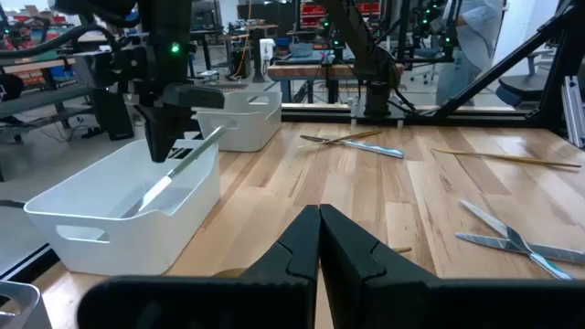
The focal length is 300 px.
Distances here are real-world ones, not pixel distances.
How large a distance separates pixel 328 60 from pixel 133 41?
159.2 centimetres

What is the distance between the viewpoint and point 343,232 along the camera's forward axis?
8.0 centimetres

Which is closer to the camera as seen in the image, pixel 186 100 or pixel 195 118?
pixel 186 100

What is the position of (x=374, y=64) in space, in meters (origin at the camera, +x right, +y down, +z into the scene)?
(0.171, -0.220, 0.633)

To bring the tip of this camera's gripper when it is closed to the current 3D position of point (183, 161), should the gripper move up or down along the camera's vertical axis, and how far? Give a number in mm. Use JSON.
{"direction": "up", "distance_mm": 27}

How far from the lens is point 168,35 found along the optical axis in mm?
317

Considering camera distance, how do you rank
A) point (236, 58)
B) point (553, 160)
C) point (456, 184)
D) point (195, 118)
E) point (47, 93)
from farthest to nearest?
point (236, 58), point (47, 93), point (195, 118), point (553, 160), point (456, 184)

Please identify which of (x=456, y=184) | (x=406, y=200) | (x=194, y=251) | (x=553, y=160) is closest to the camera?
(x=194, y=251)

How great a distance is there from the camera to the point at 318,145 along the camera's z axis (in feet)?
2.002

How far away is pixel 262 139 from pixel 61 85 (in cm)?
395.1

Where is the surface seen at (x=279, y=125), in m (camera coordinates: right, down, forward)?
(-0.036, -0.098, 0.706)

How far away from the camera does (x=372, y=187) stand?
17.76 inches

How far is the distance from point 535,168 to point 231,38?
15.958 feet

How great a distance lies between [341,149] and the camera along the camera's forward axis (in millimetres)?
590

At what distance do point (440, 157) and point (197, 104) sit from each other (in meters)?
0.435

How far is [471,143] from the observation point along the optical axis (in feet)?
1.919

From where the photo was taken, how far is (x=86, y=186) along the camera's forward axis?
35.6 cm

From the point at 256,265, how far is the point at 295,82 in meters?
2.429

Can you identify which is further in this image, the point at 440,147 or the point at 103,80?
the point at 440,147

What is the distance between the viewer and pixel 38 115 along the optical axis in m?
3.468

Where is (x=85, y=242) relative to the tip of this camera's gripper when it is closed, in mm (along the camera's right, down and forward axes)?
(-207, 52, 166)

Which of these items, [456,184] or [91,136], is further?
[91,136]

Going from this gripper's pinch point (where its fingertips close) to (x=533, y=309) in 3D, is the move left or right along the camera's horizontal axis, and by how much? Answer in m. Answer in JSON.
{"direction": "right", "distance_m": 0.019}

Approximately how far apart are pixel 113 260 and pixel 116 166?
0.165 metres

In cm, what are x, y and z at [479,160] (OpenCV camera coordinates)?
(32.7, -1.2, 52.0)

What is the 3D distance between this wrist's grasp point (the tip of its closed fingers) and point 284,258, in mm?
46

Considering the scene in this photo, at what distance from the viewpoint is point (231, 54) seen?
4875 mm
